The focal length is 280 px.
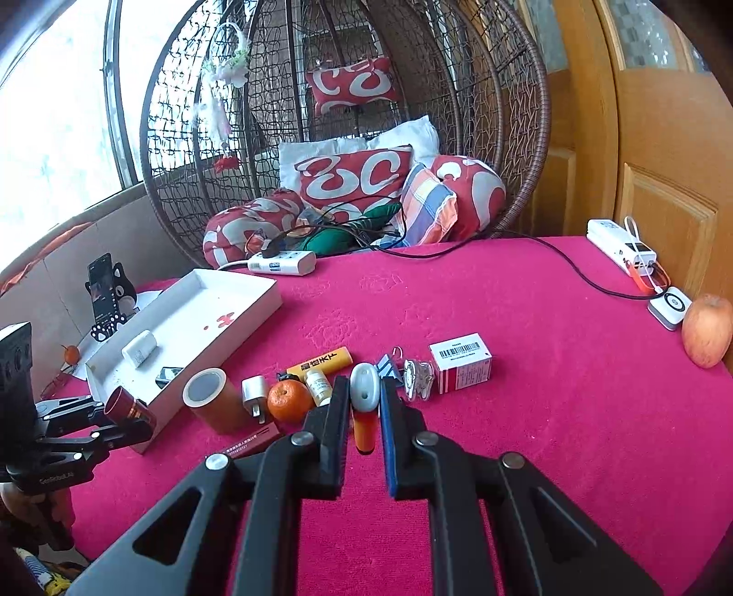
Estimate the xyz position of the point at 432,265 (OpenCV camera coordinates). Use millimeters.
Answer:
(105, -68, 420)

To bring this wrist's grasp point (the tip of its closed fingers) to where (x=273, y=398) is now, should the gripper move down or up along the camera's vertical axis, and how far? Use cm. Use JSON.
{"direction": "down", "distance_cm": 4.1}

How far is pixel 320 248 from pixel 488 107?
0.605 m

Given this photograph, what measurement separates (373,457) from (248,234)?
55.8 centimetres

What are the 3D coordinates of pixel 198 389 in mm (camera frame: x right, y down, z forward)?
(-166, 79, 240)

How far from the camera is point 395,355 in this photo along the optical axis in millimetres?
288

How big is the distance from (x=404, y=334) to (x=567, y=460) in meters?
0.214

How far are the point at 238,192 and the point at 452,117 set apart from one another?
74.0cm

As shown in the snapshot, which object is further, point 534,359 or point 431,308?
point 431,308

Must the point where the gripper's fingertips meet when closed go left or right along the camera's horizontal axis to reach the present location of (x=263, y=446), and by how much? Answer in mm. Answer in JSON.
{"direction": "left", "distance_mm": 88}

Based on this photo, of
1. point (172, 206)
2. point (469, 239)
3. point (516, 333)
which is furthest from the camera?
point (172, 206)

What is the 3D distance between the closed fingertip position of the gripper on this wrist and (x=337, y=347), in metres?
0.187

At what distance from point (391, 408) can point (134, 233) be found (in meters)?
0.896

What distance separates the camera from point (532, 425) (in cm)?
18.7

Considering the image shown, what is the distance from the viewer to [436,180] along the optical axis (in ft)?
1.763

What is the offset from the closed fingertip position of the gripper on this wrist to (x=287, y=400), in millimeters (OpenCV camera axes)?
(-67, 41, 99)

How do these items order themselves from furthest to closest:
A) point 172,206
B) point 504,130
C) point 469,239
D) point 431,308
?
point 172,206, point 504,130, point 469,239, point 431,308

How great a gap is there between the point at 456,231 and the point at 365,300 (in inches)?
8.28

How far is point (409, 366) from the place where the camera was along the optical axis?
243 millimetres

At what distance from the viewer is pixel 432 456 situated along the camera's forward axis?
7.0 centimetres

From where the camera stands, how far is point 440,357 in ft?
0.757

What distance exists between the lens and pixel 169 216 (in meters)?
0.570

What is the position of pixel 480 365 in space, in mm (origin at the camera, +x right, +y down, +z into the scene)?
(99, 47, 222)

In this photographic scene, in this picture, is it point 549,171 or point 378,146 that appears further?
point 378,146

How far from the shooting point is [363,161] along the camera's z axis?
0.814m

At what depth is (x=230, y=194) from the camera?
0.784m

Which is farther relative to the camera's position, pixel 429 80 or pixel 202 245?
pixel 429 80
